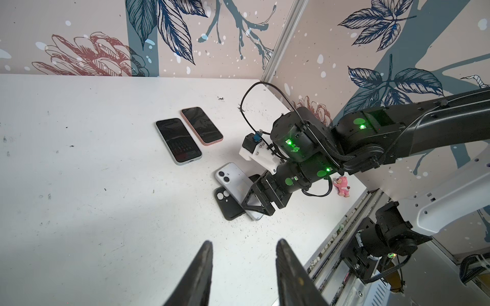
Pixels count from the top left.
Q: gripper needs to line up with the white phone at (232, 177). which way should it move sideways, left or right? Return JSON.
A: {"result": "left"}
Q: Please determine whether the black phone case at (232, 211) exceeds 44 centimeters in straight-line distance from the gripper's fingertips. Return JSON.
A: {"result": false}
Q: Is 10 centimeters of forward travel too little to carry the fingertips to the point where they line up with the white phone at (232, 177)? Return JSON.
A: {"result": true}
